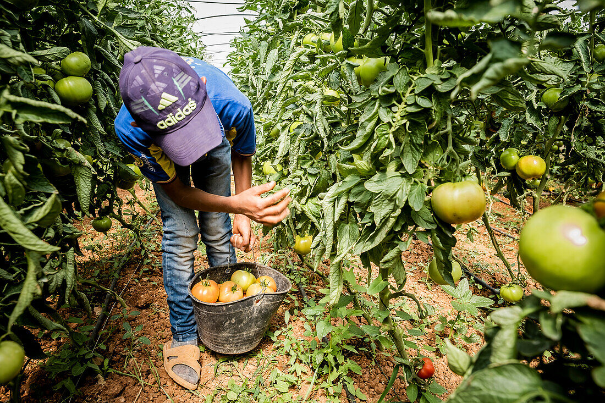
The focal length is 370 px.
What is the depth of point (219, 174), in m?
1.18
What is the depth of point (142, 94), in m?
0.82
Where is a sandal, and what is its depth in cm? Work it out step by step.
Location: (183, 359)
Endpoints: (171, 341), (194, 390)
Apparent span = √((194 − 171)² + (390 − 341)²) = 54 px
Actual span ≈ 15.6 cm
Depth = focal length × actual span / apparent span = 370 × 15.6 / 54 = 106.9 cm
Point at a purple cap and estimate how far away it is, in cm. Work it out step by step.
Location: (169, 104)
Endpoints: (132, 51), (204, 154)
Apparent span = √((204 − 132)² + (154 − 51)²) = 126 px
Actual span ≈ 28.9 cm
Depth = focal length × actual span / apparent span = 370 × 28.9 / 126 = 84.9 cm
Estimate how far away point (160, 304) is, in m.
1.35
